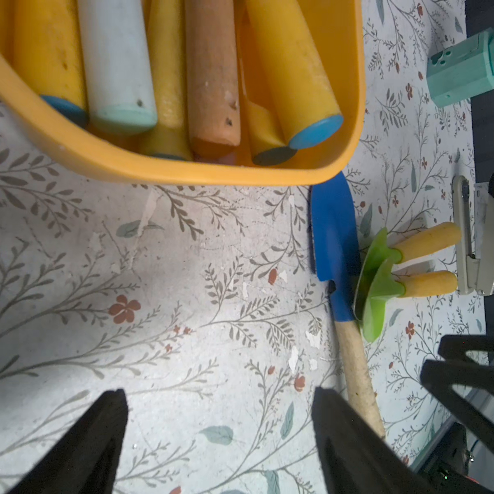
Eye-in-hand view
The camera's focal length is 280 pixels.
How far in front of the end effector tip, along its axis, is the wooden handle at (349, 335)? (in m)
0.097 m

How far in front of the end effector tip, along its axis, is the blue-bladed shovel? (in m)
0.126 m

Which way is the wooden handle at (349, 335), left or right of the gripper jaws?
right

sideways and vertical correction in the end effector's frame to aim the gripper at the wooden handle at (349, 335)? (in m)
0.102 m to the right and 0.063 m down

